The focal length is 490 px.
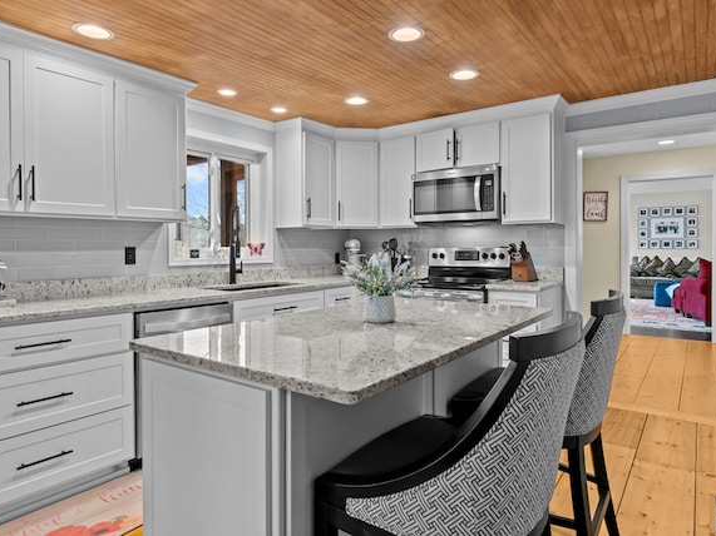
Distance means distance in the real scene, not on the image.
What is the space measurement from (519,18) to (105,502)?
3045 millimetres

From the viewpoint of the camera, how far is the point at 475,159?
406cm

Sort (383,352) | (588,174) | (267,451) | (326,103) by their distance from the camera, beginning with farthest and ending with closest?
1. (588,174)
2. (326,103)
3. (383,352)
4. (267,451)

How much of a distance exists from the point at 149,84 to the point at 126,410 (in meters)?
1.95

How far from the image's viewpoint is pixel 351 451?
1358 millimetres

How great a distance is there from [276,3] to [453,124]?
7.44 feet

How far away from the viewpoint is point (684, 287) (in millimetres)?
7874

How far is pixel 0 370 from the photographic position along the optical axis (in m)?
2.15

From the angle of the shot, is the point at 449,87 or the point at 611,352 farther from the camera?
the point at 449,87

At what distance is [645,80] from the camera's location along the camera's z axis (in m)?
3.32

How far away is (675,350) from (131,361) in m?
5.57

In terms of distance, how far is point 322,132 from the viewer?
446 centimetres

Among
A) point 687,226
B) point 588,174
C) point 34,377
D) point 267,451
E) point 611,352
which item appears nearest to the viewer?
point 267,451

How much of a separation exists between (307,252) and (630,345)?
3.96 m

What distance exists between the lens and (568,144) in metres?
3.92

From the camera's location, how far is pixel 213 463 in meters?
1.29

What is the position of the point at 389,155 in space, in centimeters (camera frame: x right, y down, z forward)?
(29, -105, 460)

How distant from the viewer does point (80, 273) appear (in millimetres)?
3065

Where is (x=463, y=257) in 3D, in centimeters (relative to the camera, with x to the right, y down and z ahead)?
(96, -10, 447)

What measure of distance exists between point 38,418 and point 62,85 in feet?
5.69

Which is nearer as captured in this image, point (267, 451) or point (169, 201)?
point (267, 451)

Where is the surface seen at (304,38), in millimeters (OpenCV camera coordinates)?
(-285, -1221, 2624)

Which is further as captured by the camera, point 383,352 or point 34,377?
point 34,377
